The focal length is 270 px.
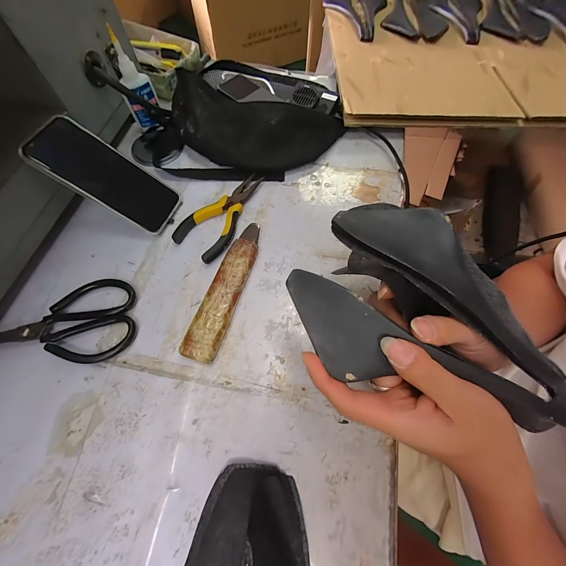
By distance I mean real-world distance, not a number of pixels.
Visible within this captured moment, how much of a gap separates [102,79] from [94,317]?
13.06 inches

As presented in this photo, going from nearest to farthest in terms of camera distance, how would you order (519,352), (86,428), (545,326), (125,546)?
1. (519,352)
2. (125,546)
3. (86,428)
4. (545,326)

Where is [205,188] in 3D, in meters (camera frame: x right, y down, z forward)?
(-0.119, -0.144, 0.412)

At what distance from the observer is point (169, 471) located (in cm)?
26.0

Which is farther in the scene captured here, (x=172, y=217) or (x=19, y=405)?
(x=172, y=217)

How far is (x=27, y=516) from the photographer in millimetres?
246

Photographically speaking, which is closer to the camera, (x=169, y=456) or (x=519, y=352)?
(x=519, y=352)

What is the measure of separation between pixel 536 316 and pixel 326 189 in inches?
13.07

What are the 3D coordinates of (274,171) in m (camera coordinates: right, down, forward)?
(-0.013, -0.171, 0.413)

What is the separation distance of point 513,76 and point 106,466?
838 millimetres

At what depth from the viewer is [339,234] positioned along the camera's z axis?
238 mm

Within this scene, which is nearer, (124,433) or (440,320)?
(440,320)

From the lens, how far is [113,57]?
1.297ft

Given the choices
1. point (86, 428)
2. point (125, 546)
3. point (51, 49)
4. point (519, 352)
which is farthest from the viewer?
point (51, 49)

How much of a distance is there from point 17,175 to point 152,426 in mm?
321

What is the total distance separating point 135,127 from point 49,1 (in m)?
0.161

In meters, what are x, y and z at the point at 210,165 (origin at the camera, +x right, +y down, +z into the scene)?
(-0.115, -0.187, 0.427)

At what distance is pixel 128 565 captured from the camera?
23.3cm

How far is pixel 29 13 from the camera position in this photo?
0.933ft

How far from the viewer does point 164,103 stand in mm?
501

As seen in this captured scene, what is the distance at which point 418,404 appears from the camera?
0.625ft

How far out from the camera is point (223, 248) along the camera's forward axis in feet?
1.177

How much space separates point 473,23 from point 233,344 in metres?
0.831
